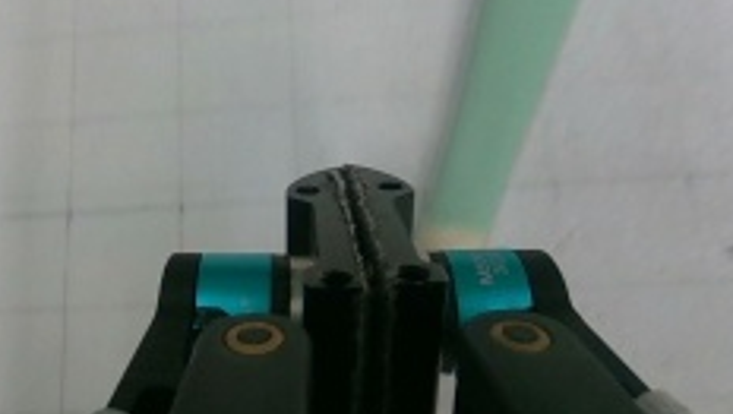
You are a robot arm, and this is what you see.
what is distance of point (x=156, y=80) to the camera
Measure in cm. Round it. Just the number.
14
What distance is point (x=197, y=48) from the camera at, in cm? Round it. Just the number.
14
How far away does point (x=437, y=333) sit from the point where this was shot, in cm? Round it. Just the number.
8
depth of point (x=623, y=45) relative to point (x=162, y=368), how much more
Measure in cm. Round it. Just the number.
7
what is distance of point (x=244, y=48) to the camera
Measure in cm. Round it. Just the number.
14
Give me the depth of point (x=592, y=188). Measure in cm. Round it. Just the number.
14
